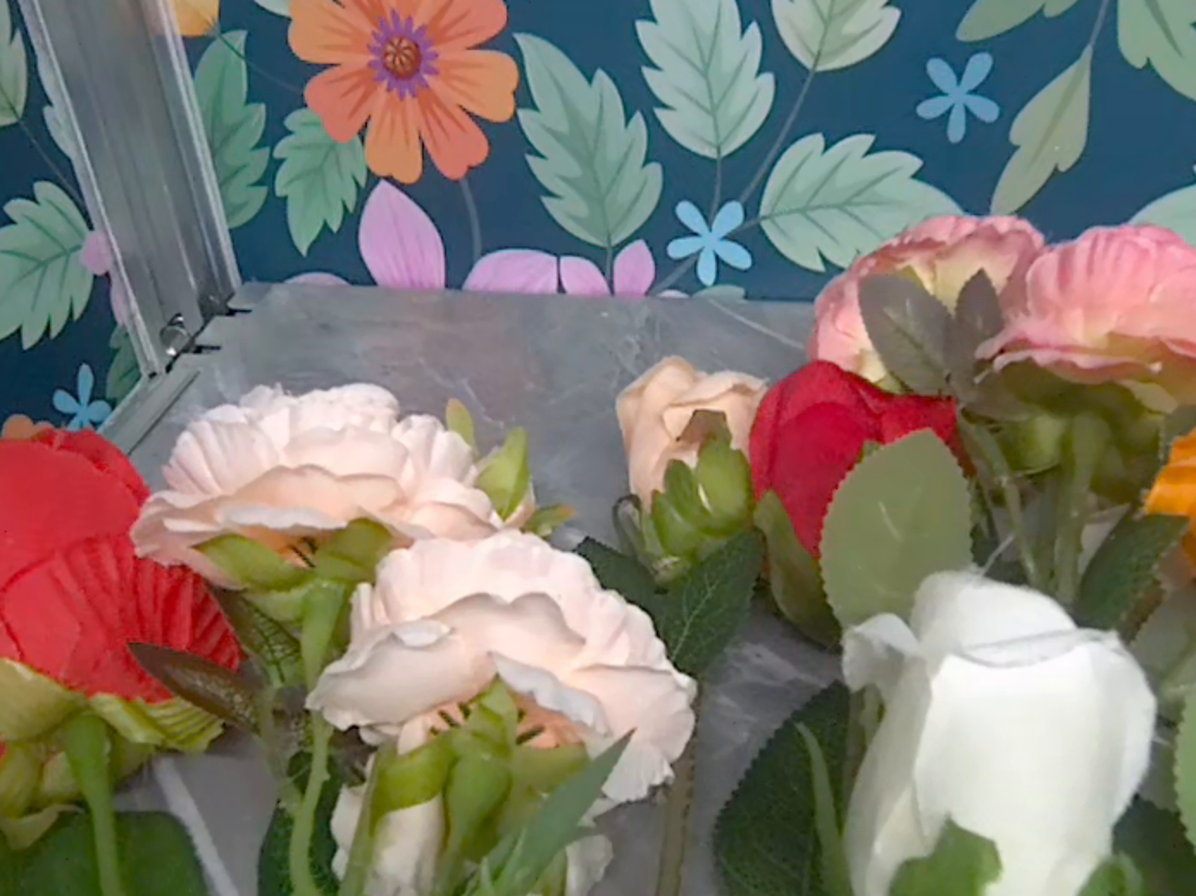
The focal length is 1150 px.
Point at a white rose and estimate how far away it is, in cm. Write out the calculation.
Pixel: (995, 757)
Opposite edges: (865, 757), (1151, 754)
Span in the image = sqrt((1151 - 865)^2 + (757 - 754)^2) = 286 px
True span ≈ 4.4 cm
Depth = focal length * true span / span in the image = 1150 * 4.4 / 286 = 17.7 cm
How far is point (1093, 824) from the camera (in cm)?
16.5
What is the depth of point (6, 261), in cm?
41.9
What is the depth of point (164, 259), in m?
0.478
